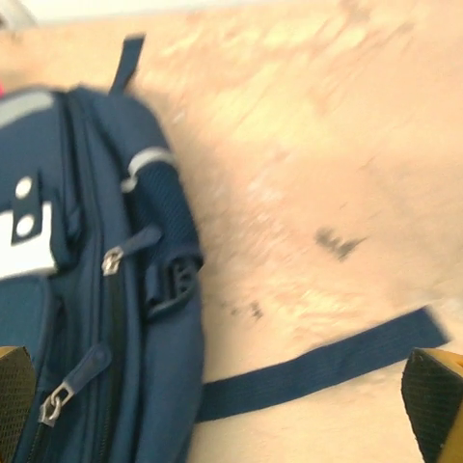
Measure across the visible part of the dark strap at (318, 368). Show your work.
Real size ≈ 2.3 cm
Edges: (312, 350), (325, 387)
Apparent size = sqrt((325 - 312)^2 + (387 - 350)^2) = 39 px
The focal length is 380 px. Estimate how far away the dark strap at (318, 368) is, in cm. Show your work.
Depth = focal length * real size / apparent size = 380 * 2.3 / 39 = 22.4 cm
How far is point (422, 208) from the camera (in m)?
0.262
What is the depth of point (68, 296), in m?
0.226
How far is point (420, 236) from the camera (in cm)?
25.4
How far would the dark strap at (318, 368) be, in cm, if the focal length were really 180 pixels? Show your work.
Depth = focal length * real size / apparent size = 180 * 2.3 / 39 = 10.6 cm
